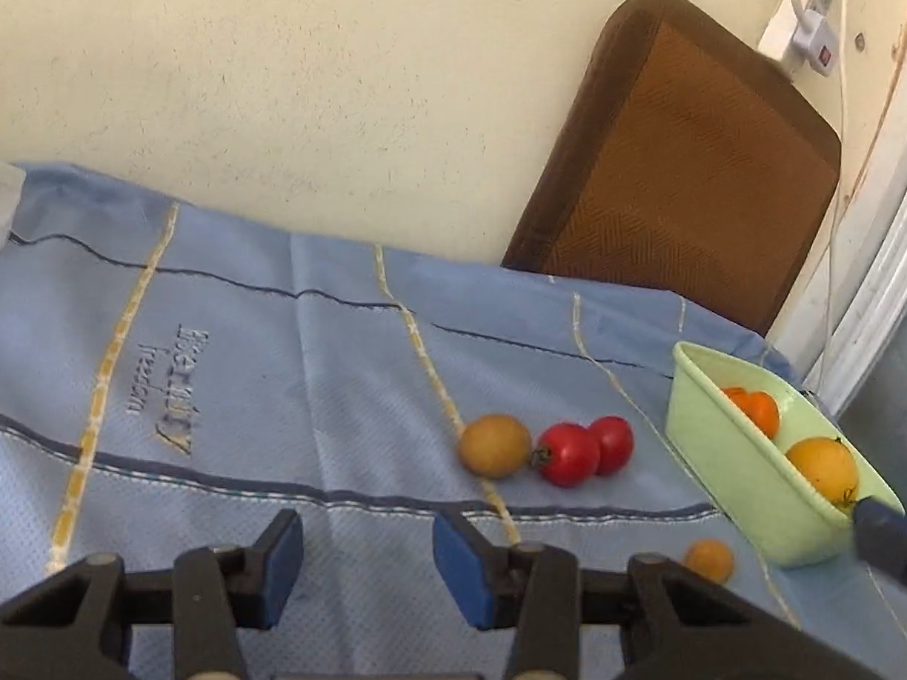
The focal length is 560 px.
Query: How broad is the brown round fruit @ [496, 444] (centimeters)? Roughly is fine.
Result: 3 cm.
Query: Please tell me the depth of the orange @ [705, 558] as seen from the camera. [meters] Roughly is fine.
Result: 0.20 m.
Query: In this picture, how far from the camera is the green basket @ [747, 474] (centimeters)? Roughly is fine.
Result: 25 cm.
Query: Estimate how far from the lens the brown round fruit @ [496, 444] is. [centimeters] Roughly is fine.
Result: 22 cm.
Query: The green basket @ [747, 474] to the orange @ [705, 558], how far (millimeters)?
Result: 80 mm.
